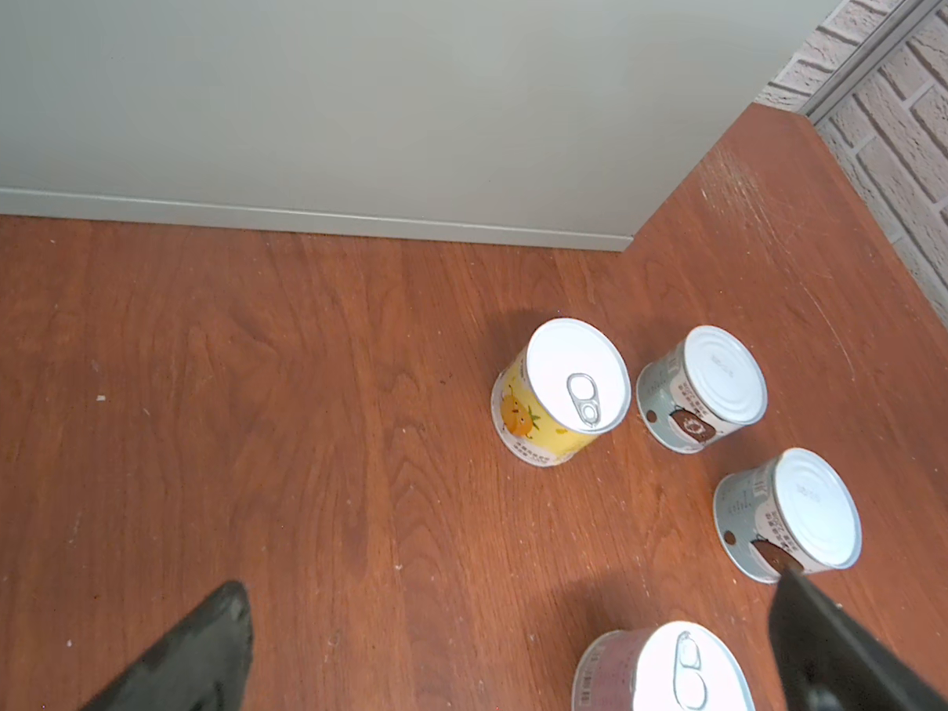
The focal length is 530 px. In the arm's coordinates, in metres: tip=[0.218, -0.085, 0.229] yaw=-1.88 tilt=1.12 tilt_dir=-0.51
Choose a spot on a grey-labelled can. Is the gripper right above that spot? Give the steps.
Grey-labelled can: pixel (702, 393)
Spot straight below the gripper: (336, 671)
Offset right in the image ≈ 0.215 m
Offset up in the image ≈ 0.152 m
Image right, in the arm's axes = (cos(yaw), sin(yaw)) = (cos(-1.88), sin(-1.88)) = (-0.304, -0.953)
Image up, in the arm's axes = (-sin(yaw), cos(yaw)) = (0.953, -0.304)
Move = offset right × image right + offset up × image up = 0.215 × (-0.304, -0.953) + 0.152 × (0.953, -0.304) = (0.079, -0.251) m
Goal = tip + move = (0.218, -0.085) + (0.079, -0.251) = (0.297, -0.336) m
Length of the move = √(0.079² + (-0.251)²) = 0.263 m
Lined up (within 0.02 m)? 0.263 ≥ 0.02, so no
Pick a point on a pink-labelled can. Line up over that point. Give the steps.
Pink-labelled can: pixel (660, 683)
Spot straight below the gripper: (336, 671)
Offset right in the image ≈ 0.151 m
Offset up in the image ≈ -0.006 m
Image right, in the arm's axes = (cos(yaw), sin(yaw)) = (cos(-1.88), sin(-1.88)) = (-0.304, -0.953)
Image up, in the arm's axes = (-sin(yaw), cos(yaw)) = (0.953, -0.304)
Move = offset right × image right + offset up × image up = 0.151 × (-0.304, -0.953) + (-0.006) × (0.953, -0.304) = (-0.052, -0.142) m
Goal = tip + move = (0.218, -0.085) + (-0.052, -0.142) = (0.166, -0.227) m
Length of the move = √((-0.052)² + (-0.142)²) = 0.151 m
Lined up already (within 0.02 m)? 0.151 ≥ 0.02, so no
